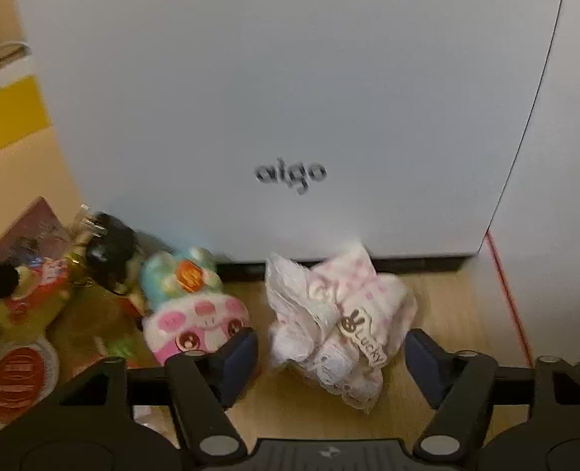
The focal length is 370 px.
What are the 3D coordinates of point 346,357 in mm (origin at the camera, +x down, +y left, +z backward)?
(50, -23, -150)

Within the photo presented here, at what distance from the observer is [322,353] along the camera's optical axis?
152 millimetres

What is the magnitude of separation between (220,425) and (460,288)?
166 millimetres

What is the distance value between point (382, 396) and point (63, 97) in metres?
0.194

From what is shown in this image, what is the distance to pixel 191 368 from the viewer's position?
0.283ft

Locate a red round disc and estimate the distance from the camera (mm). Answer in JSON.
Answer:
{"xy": [18, 382], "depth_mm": 153}

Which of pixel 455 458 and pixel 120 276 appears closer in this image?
pixel 455 458

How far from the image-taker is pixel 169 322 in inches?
6.15

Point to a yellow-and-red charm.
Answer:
(35,296)

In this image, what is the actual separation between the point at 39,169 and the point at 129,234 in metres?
0.222

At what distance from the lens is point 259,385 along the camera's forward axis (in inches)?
6.40

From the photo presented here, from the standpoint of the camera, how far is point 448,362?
89 millimetres

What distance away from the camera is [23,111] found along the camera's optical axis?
1.191 feet

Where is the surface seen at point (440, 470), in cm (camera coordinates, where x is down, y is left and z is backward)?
(3.6, -2.2, -4.6)

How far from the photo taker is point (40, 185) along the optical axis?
0.939 feet

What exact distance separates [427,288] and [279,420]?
10.5 centimetres

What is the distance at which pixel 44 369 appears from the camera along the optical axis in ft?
0.527

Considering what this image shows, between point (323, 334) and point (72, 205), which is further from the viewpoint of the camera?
point (72, 205)

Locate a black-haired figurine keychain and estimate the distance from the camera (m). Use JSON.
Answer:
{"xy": [112, 253], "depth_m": 0.167}

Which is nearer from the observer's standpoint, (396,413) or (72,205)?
(396,413)
